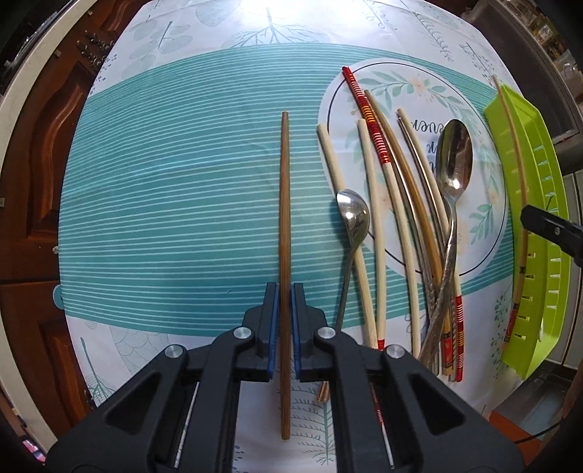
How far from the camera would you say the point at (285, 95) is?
About 14.4 cm.
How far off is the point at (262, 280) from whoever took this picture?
About 13.1 cm.
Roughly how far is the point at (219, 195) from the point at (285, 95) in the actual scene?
About 8.8 cm.
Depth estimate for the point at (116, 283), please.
About 12.9 cm.
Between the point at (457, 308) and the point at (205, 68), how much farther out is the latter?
About 2.2 cm.
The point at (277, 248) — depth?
About 13.3 cm.
